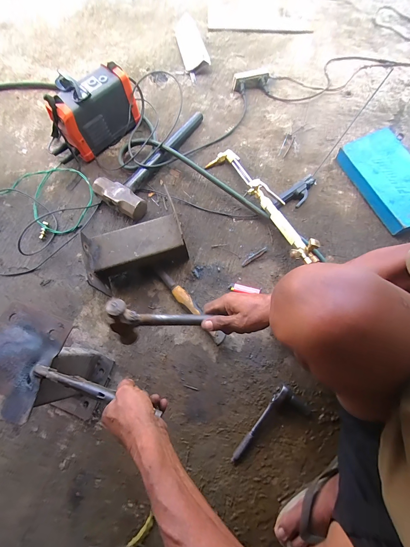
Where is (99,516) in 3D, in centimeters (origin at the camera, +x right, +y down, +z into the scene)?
(-22.2, 50.8, 51.3)

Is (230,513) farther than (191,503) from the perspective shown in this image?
Yes

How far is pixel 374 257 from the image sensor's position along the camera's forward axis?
38.2cm

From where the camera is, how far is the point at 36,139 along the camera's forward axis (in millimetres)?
817

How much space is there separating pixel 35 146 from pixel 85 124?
0.835 feet

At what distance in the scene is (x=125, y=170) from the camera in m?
0.758

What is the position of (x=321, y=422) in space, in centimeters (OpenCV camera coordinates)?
(25.4, 32.6, 53.6)

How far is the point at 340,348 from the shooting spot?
0.684 ft

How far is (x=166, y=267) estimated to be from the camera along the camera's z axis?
2.205 ft

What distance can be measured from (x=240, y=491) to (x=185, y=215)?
67.2 centimetres

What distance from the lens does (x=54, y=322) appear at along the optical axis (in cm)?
41.1

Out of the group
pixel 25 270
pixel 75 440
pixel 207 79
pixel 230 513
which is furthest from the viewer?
pixel 207 79

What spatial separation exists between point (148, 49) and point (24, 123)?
1.758 ft

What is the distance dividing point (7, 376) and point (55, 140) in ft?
2.410

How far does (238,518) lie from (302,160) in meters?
0.909

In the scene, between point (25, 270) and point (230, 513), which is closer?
point (230, 513)

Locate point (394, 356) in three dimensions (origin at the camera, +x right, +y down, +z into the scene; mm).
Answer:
(173, 76, 223)

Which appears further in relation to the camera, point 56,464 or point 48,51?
point 48,51

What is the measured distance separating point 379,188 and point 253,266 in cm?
38.3

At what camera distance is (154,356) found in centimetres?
60.7

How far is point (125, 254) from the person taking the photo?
1.923 ft

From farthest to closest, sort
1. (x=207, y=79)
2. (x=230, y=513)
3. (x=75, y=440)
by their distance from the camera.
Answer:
(x=207, y=79), (x=75, y=440), (x=230, y=513)

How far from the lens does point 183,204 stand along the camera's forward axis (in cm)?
73.0
